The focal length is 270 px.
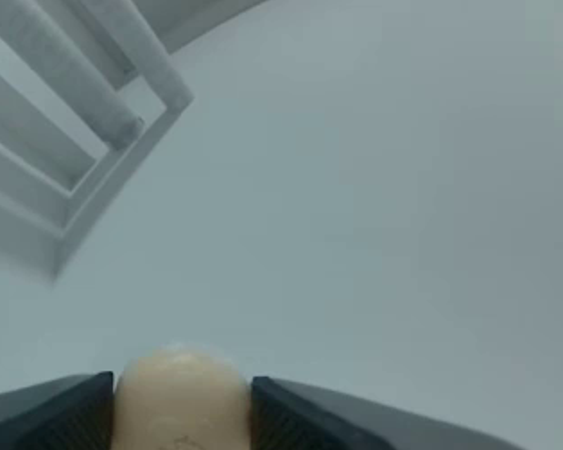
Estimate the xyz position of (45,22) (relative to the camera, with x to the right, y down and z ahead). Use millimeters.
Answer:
(-541, -550, 423)

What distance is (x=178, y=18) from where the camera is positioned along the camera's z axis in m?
1.609

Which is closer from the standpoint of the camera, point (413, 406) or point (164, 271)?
point (413, 406)

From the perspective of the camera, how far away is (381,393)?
307 millimetres

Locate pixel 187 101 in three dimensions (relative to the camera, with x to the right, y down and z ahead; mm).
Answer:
(-268, -389, 765)

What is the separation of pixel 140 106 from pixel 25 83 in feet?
1.371

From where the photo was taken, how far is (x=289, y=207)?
475mm

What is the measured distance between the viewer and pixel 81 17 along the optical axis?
1.232 m

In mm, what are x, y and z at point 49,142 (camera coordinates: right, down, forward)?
(-724, -291, 641)

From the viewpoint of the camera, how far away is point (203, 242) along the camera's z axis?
48.2 centimetres

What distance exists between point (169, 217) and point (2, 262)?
1.453 feet

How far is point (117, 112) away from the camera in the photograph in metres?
0.688

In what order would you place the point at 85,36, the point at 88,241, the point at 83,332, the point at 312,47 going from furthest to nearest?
1. the point at 85,36
2. the point at 312,47
3. the point at 88,241
4. the point at 83,332

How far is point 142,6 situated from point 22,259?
6.247 feet

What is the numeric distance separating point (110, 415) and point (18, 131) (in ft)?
3.156

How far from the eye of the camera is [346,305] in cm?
37.2

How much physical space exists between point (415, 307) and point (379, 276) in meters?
0.061

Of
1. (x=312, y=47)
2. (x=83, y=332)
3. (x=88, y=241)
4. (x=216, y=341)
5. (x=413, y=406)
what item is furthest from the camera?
(x=312, y=47)

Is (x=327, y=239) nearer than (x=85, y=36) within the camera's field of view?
Yes

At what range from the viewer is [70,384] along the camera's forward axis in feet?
0.184

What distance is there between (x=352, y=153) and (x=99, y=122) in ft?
2.316

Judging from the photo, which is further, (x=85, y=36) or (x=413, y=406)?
(x=85, y=36)

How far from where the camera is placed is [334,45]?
0.699 m
